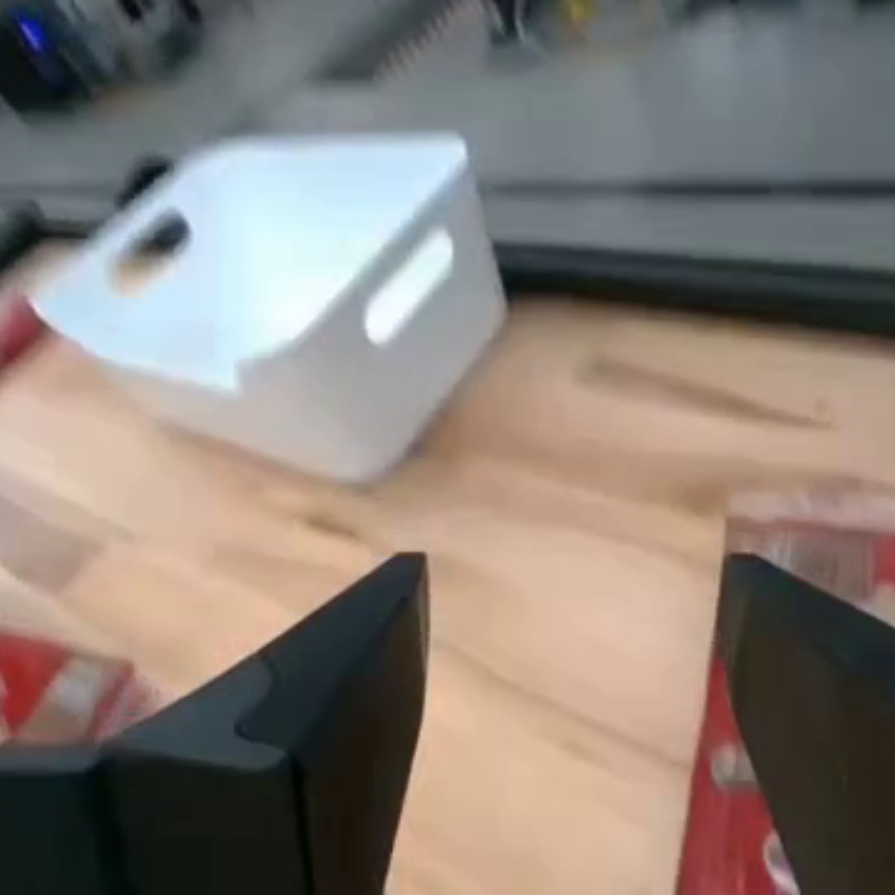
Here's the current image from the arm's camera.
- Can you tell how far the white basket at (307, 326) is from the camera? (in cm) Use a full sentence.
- The estimated depth of the white basket at (307, 326) from the camera is 28.0 cm.
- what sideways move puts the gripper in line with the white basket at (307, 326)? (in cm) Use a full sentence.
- The sideways correction needed to align the end effector with the white basket at (307, 326) is 7.9 cm to the left.
